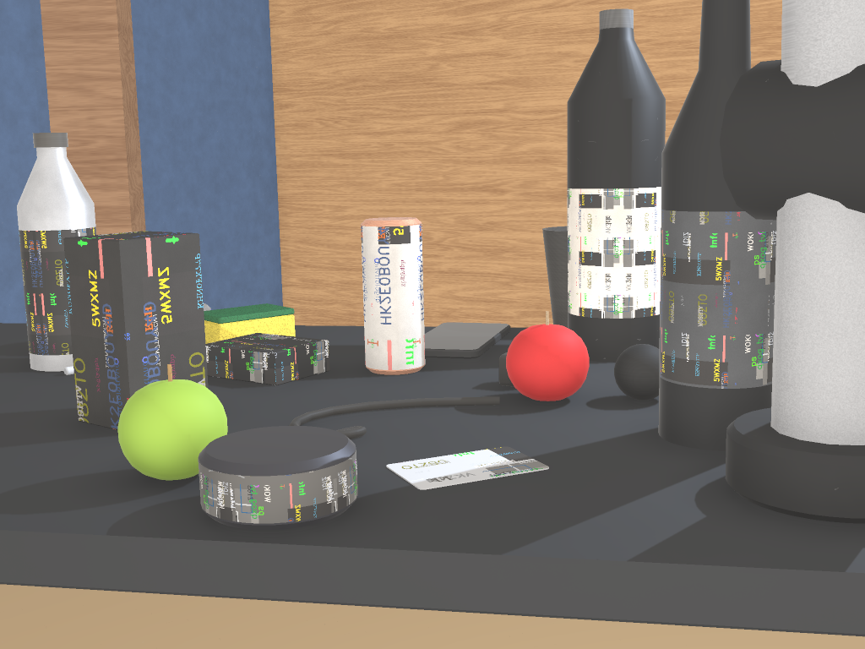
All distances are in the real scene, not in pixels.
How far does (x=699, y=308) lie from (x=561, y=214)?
10.826 feet

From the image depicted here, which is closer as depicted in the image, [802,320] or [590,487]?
[802,320]

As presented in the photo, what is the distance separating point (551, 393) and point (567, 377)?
1.7 centimetres

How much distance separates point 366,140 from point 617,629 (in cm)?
283.5

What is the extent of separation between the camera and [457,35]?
158.21 inches

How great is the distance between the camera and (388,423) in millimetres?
749

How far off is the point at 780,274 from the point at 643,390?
0.771 ft

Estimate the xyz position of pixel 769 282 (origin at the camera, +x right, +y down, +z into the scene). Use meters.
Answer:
(0.209, -0.026, 0.653)

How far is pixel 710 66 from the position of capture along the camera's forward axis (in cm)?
65.1

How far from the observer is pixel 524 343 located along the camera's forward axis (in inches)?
30.97

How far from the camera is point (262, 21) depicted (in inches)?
173.32

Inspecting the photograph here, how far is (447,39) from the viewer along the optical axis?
159.14 inches

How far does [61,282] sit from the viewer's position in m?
0.95

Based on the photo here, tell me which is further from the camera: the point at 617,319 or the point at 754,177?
the point at 617,319

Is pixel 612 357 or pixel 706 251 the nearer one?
pixel 706 251

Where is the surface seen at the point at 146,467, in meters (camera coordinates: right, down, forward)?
(-0.166, 0.083, 0.609)

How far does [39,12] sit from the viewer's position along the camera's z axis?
11.267ft

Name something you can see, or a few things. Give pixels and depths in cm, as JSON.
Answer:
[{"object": "card", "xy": [465, 467], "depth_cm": 63.7}, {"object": "bottle", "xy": [615, 195], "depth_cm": 92.4}]
